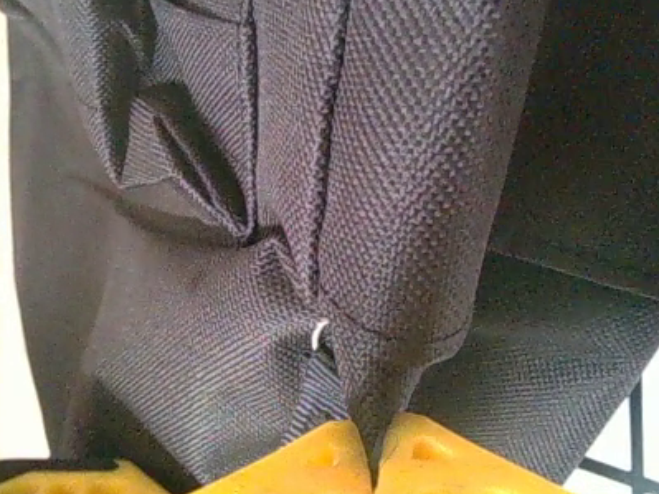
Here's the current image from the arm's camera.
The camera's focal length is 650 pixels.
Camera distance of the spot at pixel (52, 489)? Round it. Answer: Roughly 7 inches.
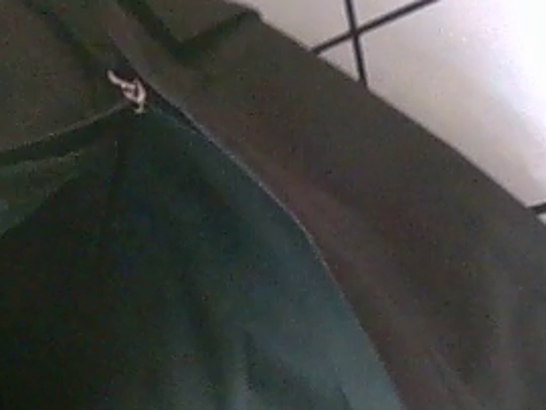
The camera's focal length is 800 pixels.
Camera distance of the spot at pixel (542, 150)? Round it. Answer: Roughly 12 inches.
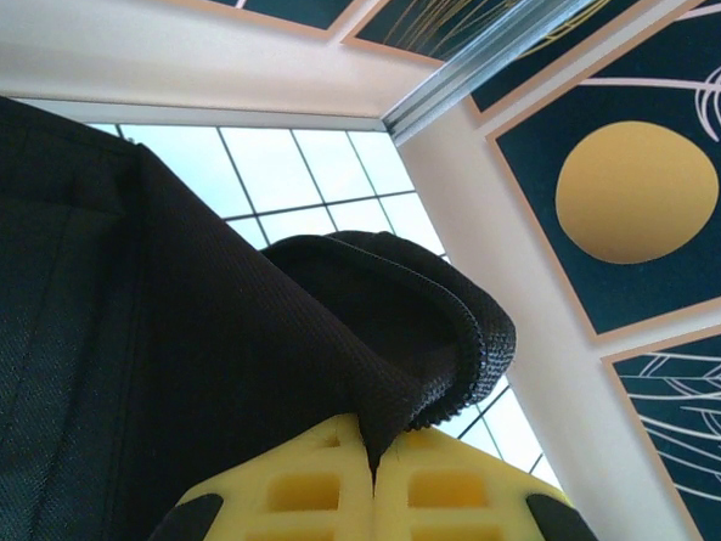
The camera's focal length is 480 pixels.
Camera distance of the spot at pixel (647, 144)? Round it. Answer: Roughly 23 inches.
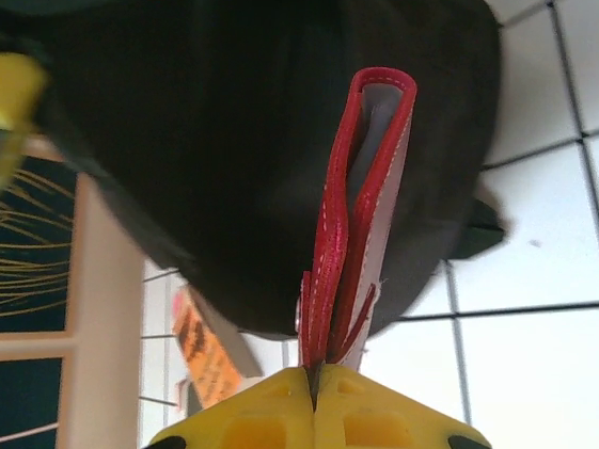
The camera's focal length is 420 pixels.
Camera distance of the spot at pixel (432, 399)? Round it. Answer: Roughly 12 inches.
